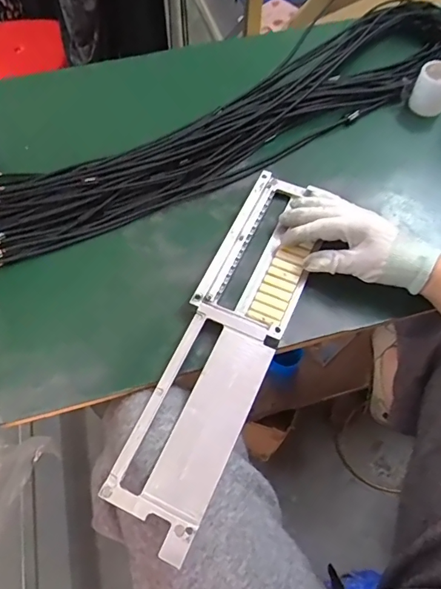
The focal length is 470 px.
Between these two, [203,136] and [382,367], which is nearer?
[203,136]

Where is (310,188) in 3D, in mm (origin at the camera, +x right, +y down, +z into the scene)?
(106, -125, 556)

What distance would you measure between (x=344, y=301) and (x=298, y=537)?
0.854 metres

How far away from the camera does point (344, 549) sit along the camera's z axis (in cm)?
113.0

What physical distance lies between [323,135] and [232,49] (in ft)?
0.568

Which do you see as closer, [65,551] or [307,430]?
[65,551]

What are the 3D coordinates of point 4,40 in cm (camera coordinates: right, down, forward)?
(-58.9, -69.0, 126.4)

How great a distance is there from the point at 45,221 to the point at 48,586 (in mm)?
880

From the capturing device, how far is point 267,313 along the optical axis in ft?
1.586

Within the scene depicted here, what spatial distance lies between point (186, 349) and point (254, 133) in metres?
0.309

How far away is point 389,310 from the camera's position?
50.4 cm

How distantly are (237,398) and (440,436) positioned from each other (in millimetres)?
242

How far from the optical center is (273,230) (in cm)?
53.8

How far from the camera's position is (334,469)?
3.891 ft

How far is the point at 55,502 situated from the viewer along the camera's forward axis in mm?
1124

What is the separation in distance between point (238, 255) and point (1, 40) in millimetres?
1169

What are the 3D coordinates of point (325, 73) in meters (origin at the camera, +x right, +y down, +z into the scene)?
(0.146, -0.307, 0.655)

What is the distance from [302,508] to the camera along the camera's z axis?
1.155 m

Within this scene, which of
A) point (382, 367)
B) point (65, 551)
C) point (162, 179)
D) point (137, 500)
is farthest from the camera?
point (65, 551)

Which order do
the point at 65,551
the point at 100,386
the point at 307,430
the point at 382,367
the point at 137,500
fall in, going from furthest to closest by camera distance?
the point at 307,430 > the point at 65,551 > the point at 382,367 > the point at 100,386 > the point at 137,500

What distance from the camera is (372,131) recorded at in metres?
0.634

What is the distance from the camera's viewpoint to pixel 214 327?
0.474 meters

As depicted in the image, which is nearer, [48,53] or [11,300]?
[11,300]
